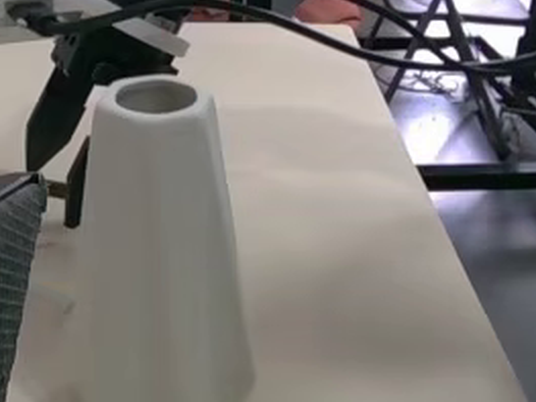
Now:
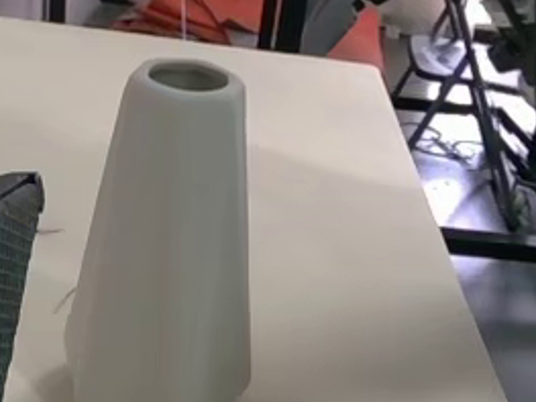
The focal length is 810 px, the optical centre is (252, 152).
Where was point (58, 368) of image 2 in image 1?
[64, 387]
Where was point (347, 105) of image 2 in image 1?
[322, 69]
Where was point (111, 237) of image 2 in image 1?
[97, 265]
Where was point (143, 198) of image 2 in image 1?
[124, 225]
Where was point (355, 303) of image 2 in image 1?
[350, 280]
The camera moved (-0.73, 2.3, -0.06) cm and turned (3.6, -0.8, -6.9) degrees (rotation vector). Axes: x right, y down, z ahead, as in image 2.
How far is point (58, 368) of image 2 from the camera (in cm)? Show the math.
Same point in image 1: (64, 387)
Lens distortion: small
With the camera's turn undone = (64, 387) rotated by (-3.6, 0.8, 6.9) degrees = (42, 418)
Parallax in y = 418 − 368 = 50 px
Pixels from centre = 418 − 152 = 266 px
Depth = (focal length × move down − pixels from centre × move ahead) / parallax = (810 × 2.3 − 266 × (-0.06)) / 50 = (1863 − (-15.96)) / 50 = 1878.96 / 50 = 37.6 cm
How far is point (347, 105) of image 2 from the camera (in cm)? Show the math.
Same point in image 1: (322, 69)
Lens distortion: small
With the camera's turn undone = (322, 69) rotated by (-3.6, 0.8, 6.9) degrees = (339, 130)
Parallax in y = 130 − 105 = 25 px
Pixels from centre = 130 − 152 = -22 px
Depth = (focal length × move down − pixels from centre × move ahead) / parallax = (810 × 2.3 − (-22) × (-0.06)) / 25 = (1863 − 1.32) / 25 = 1861.68 / 25 = 74.5 cm
